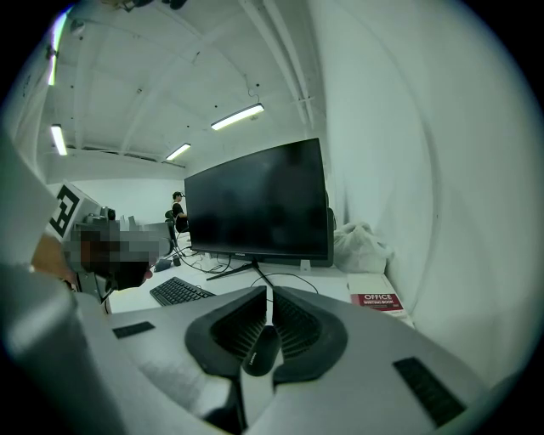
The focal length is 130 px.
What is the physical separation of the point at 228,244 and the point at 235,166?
0.972 feet

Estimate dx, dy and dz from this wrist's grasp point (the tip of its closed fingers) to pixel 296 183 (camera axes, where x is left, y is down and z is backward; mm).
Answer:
(-81, -163, -260)

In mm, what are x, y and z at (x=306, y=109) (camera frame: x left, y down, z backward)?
(-687, -2191, -1999)

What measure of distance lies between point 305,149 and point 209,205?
41.3 cm

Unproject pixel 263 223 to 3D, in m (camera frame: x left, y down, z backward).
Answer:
(0.024, 0.008, -0.420)

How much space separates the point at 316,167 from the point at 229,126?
3.536 m

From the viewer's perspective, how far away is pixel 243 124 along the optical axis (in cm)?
273.9

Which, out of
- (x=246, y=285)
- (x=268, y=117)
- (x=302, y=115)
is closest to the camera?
(x=246, y=285)

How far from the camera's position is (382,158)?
0.397 m

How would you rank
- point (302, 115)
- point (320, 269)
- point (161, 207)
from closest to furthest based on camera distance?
point (320, 269) → point (302, 115) → point (161, 207)

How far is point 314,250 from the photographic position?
37.0 cm

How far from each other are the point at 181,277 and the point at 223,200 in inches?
16.72

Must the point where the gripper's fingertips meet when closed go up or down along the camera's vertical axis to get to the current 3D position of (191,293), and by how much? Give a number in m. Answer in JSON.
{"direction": "down", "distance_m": 0.190}

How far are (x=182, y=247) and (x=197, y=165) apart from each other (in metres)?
4.224

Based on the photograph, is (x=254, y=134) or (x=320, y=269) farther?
(x=254, y=134)

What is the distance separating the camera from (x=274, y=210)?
1.317 ft

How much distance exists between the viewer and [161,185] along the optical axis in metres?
3.635

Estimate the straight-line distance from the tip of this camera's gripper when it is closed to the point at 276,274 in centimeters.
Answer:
42.2

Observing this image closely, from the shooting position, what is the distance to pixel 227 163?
1.466 ft

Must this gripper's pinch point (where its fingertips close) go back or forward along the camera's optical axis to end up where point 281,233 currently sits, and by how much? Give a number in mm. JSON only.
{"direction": "forward", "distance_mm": 295}

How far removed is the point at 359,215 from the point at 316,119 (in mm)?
2717

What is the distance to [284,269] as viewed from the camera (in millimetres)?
525

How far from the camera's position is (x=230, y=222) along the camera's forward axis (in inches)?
18.41

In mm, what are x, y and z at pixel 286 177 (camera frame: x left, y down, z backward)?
(-45, -134, -375)

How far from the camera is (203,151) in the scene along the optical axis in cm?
372.7

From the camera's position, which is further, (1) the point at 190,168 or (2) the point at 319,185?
(1) the point at 190,168

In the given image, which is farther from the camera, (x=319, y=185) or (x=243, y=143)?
(x=243, y=143)
